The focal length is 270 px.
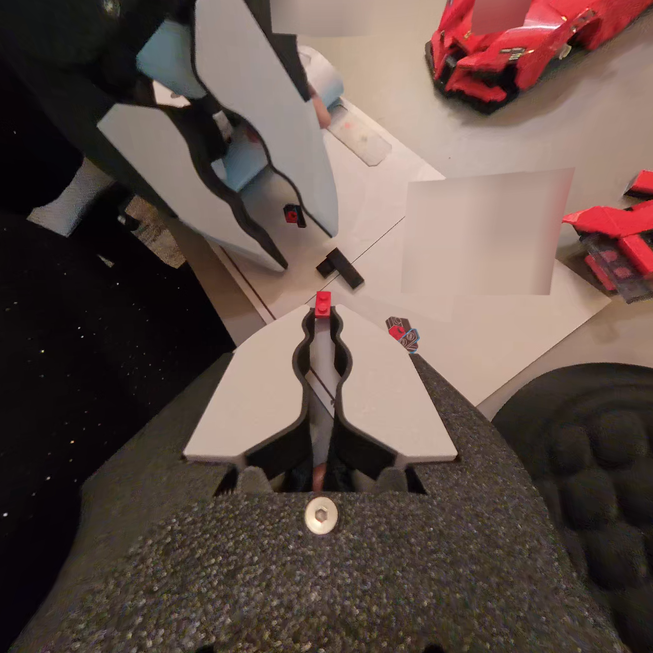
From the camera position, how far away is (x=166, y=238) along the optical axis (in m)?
1.059

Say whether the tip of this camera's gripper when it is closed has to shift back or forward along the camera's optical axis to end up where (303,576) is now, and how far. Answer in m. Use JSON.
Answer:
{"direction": "back", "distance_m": 0.102}

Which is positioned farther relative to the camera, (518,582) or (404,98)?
(404,98)

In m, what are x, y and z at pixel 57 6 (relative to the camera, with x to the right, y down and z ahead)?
(-0.084, -0.100, 0.086)

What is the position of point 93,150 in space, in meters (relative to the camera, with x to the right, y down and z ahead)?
(-0.094, -0.071, 0.110)

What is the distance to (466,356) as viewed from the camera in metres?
0.127

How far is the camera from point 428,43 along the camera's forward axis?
16.2 centimetres

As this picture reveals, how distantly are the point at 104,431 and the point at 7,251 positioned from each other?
0.402ft

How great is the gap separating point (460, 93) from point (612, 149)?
0.080m

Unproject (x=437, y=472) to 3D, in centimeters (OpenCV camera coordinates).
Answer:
(2.5, 3.3, 6.1)

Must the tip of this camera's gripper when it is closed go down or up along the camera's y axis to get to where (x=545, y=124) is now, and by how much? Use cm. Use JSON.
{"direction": "up", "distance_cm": 9.3}

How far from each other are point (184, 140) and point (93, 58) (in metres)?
0.033

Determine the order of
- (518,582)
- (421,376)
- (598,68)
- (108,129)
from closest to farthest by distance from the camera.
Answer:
(518,582) < (421,376) < (108,129) < (598,68)

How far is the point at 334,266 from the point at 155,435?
0.369ft

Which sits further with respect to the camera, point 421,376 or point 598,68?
point 598,68

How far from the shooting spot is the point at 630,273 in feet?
0.338

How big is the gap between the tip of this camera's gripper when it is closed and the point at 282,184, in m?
0.093

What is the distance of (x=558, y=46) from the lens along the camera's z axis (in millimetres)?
124

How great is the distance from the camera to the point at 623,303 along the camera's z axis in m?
0.114

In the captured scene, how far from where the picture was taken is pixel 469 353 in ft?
0.416

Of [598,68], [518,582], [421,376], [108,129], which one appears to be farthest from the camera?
[598,68]

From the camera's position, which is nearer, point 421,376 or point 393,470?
point 393,470

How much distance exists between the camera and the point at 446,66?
0.150 metres

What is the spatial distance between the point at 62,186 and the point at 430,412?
373 millimetres

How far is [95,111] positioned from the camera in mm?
103

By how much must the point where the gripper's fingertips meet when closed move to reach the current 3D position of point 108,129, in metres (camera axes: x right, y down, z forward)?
(-0.083, -0.068, -0.038)

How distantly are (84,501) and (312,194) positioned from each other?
0.610ft
